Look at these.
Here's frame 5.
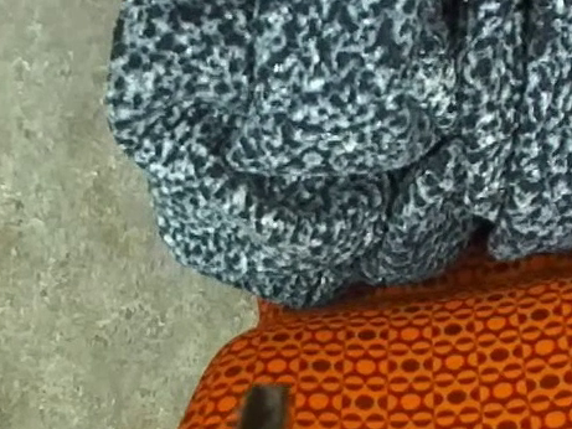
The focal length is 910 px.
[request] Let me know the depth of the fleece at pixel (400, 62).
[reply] I'd estimate 51.2 centimetres.
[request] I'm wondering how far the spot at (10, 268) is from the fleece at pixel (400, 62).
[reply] Somewhere around 109.1 centimetres.
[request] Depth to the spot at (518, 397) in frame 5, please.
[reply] It's about 55.6 centimetres away.
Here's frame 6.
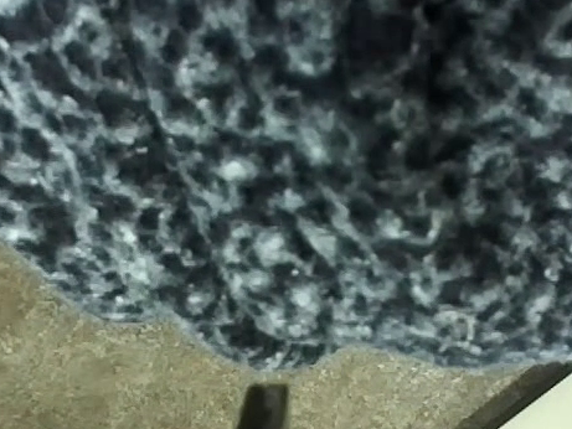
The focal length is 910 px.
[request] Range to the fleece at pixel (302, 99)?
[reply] Approximately 18.4 centimetres.
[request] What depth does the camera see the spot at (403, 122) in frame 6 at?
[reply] Around 18.0 centimetres.
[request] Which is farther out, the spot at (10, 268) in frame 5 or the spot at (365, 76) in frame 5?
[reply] The spot at (10, 268) in frame 5 is more distant.
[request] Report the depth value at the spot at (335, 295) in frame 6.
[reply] Roughly 21.8 centimetres from the viewpoint.
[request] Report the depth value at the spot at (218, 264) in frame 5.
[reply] It's roughly 69.2 centimetres from the lens.
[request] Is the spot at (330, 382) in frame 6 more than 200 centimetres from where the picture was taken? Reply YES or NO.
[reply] NO.
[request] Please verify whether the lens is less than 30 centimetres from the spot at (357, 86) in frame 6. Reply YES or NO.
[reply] YES.
